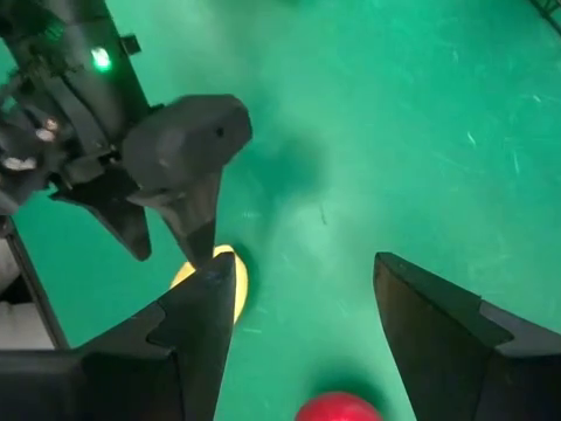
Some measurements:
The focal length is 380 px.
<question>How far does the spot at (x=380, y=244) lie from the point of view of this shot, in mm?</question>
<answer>Around 301 millimetres</answer>
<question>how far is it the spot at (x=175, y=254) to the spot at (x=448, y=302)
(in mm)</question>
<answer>Around 306 millimetres</answer>
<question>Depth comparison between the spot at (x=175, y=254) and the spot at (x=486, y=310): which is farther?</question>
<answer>The spot at (x=175, y=254)</answer>
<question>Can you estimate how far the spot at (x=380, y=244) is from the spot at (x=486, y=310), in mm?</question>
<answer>Around 233 millimetres</answer>
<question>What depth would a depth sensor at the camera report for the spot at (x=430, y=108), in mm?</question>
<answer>Around 291 millimetres</answer>
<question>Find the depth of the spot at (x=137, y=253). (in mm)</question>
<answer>Around 289 millimetres</answer>
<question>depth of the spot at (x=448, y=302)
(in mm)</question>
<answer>Around 75 millimetres</answer>
